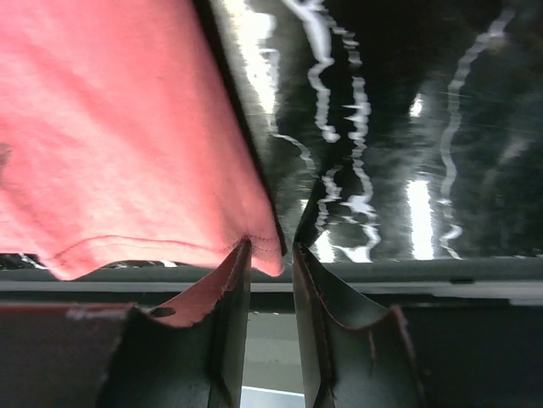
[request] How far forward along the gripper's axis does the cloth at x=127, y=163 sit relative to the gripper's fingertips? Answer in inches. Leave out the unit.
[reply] 0.5
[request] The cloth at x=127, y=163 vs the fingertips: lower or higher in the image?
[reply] higher
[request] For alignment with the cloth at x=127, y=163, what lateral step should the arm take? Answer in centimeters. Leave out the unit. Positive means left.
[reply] 5.4
